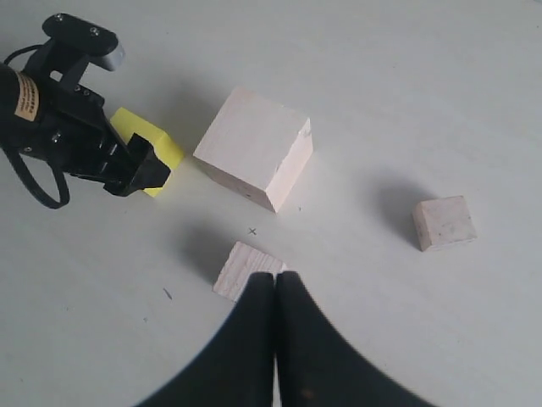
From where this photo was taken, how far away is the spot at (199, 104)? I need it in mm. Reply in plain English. The range from the camera to the spot at (199, 104) is 491 millimeters.
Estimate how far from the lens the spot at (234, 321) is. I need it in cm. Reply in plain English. The distance between the lens and the spot at (234, 321) is 8.7 centimeters.
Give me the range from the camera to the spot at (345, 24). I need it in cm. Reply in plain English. From the lens, the spot at (345, 24) is about 49.5 centimeters away.
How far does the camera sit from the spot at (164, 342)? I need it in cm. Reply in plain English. The estimated depth of the spot at (164, 342) from the camera is 41.3 centimeters.
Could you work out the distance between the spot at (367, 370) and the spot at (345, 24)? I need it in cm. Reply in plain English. Measured in 3D, the distance from the spot at (367, 370) to the spot at (345, 24) is 48.6 centimeters.
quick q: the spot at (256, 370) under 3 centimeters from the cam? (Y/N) N
